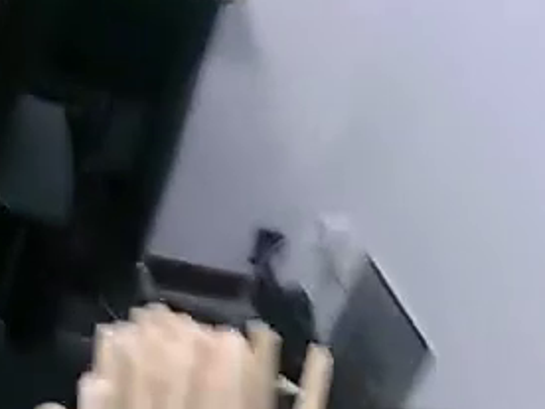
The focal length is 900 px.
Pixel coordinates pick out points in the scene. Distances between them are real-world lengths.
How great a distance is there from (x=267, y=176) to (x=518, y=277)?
2.143 ft

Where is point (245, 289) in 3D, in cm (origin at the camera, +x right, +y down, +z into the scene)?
(-5.1, 16.6, 175.7)

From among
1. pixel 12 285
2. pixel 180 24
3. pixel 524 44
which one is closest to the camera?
pixel 12 285

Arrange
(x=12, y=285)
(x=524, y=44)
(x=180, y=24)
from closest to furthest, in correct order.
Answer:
1. (x=12, y=285)
2. (x=524, y=44)
3. (x=180, y=24)

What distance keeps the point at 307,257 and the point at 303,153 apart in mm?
192

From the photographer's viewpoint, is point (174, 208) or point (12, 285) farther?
point (174, 208)

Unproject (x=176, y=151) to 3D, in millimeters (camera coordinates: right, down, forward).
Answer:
(-170, -95, 1597)

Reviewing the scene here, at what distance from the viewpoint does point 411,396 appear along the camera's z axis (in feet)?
4.158

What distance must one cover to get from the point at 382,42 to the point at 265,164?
0.315m

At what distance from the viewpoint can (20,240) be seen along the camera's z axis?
74.9cm

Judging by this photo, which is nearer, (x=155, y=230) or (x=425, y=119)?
(x=425, y=119)

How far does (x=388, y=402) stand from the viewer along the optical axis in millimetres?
1317

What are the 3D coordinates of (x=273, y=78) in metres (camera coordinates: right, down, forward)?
(0.000, -0.221, 1.619)

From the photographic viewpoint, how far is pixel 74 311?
1.589 metres

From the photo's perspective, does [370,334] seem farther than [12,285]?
Yes

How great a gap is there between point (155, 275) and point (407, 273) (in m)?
0.585

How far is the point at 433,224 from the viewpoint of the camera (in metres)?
1.297

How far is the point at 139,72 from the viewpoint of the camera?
1512mm

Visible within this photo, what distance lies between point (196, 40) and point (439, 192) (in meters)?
0.474

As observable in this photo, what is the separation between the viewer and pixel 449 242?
1261mm

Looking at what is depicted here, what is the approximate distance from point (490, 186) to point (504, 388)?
260mm

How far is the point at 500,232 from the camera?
1166 mm

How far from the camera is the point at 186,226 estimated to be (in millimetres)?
1731
